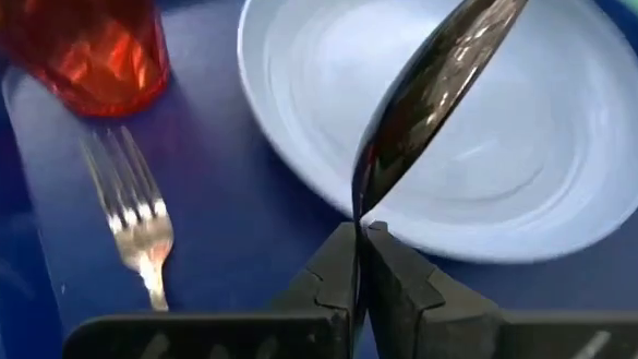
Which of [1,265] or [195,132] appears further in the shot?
[195,132]

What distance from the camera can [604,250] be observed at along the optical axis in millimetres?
200

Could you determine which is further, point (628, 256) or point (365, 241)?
point (628, 256)

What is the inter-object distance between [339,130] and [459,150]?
75 mm

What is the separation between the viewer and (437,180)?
0.667 feet

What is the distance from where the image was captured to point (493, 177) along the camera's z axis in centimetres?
20.7

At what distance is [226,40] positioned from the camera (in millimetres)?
238

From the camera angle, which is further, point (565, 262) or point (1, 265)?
point (565, 262)

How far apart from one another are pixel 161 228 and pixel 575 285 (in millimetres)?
221

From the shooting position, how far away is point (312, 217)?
0.621 feet

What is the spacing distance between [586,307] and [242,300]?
0.180m

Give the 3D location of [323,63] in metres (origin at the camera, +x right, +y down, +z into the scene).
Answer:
(0.003, -0.075, 0.228)

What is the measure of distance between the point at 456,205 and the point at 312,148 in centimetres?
8.6

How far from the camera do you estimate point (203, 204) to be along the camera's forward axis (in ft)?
0.611

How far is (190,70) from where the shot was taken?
0.224m

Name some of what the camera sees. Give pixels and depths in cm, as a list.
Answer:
- spoon (444, 75): 8.6 cm
- fork (133, 210): 18.0 cm

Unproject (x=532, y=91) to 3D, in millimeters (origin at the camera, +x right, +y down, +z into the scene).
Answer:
(148, -61, 239)

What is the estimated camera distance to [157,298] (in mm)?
162
